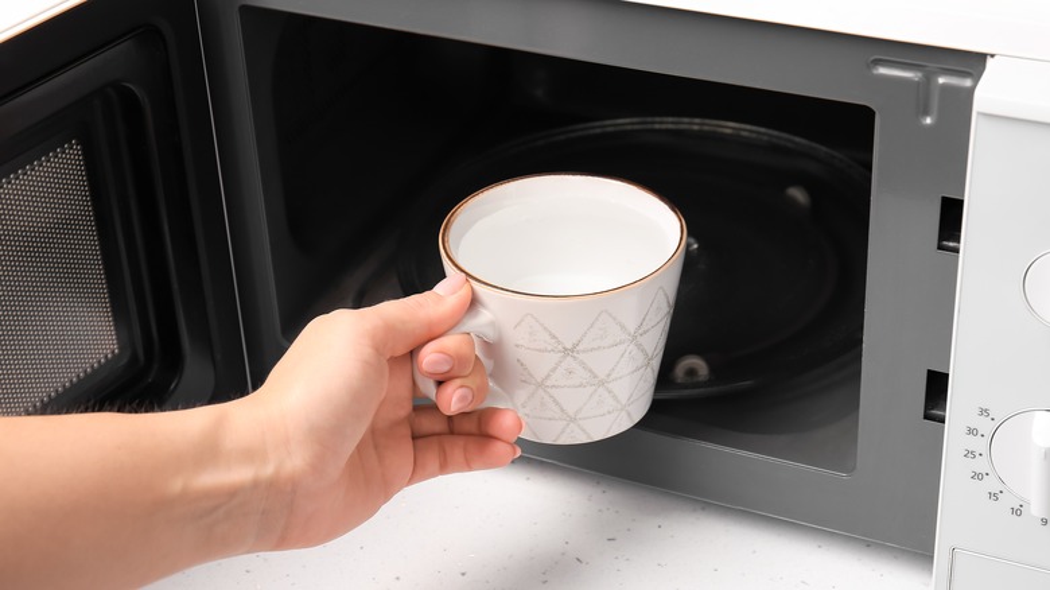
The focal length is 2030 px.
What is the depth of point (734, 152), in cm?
99.0
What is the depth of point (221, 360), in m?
0.87
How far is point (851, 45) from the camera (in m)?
0.70
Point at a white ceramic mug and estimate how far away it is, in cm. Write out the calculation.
Position in the image: (567, 298)
Endpoints: (553, 174), (583, 441)
Apparent span = √((583 - 553)² + (441 - 174)²) = 269 px
Actual span ≈ 10.3 cm
Distance from the camera = focal length · actual span / apparent span = 2030 · 10.3 / 269 = 77.7 cm
